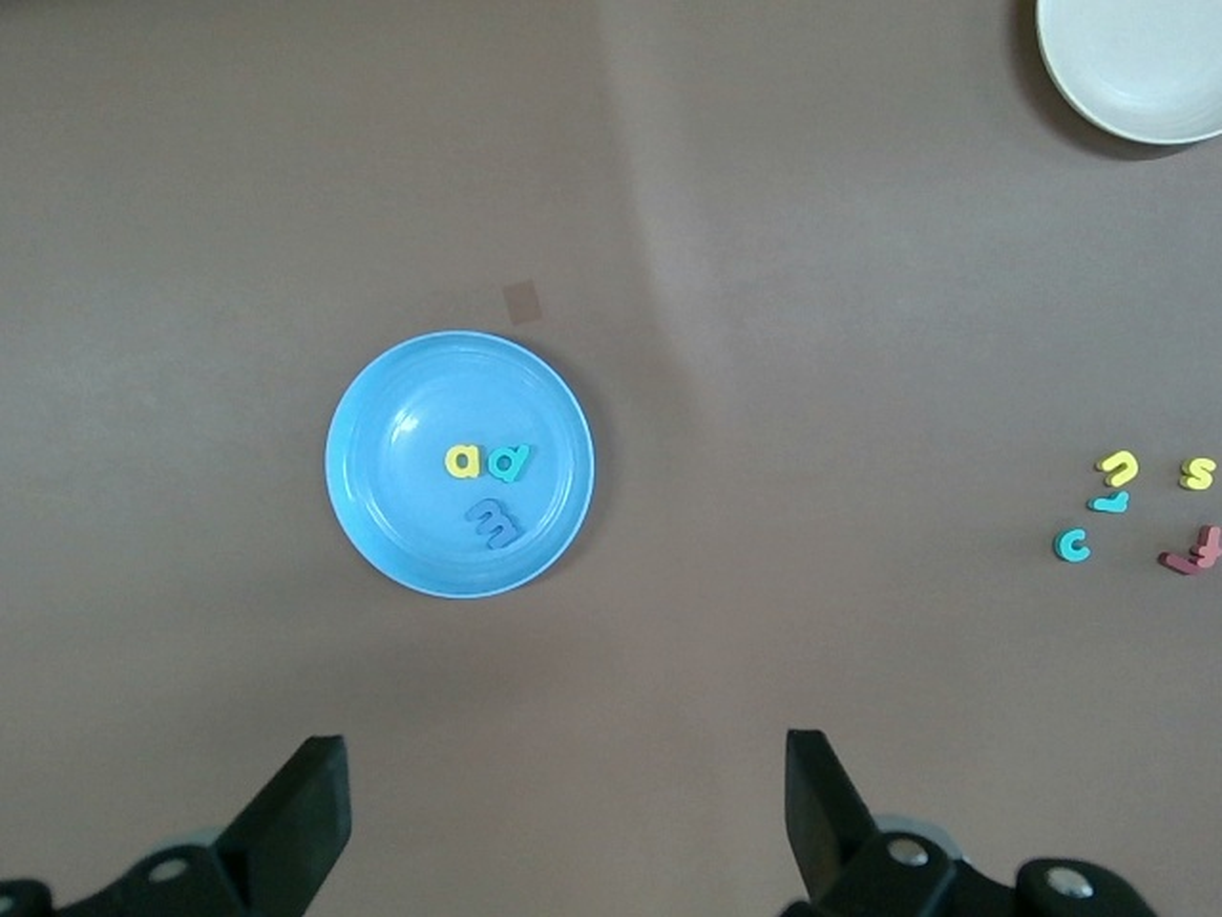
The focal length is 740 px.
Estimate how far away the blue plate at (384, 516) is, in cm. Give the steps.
True size: about 19.8 cm
Edges: (325, 465), (594, 465)
Size in pixels = 594 - 325 = 269 px
Distance from the camera = focal length * true size / size in pixels = 740 * 19.8 / 269 = 54.5 cm
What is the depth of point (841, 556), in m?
0.576
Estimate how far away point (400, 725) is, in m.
0.588
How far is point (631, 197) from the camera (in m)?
0.551
